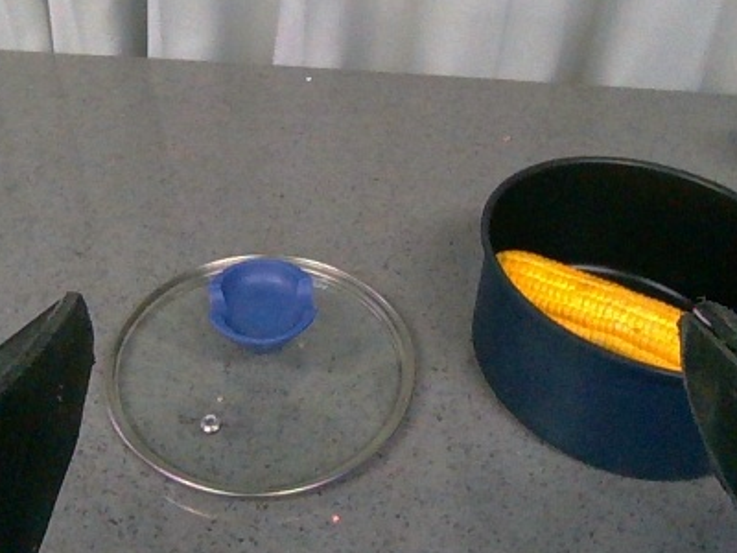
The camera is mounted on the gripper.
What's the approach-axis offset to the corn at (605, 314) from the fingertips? Something like 20.8 centimeters.
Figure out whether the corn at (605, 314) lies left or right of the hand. From what I can see, right.
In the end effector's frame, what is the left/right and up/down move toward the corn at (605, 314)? Move the gripper 14.1 centimeters to the right and 18.0 centimeters down.
